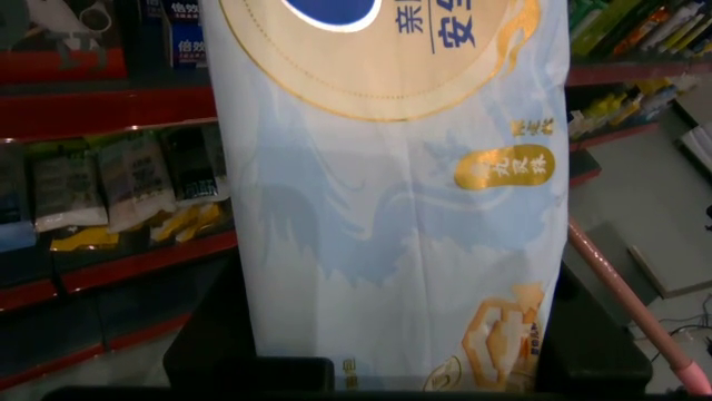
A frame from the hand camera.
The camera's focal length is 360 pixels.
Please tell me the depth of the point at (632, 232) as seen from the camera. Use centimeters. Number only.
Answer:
190.7
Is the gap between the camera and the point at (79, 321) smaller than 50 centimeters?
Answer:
No
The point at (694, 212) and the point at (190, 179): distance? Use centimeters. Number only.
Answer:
287.3
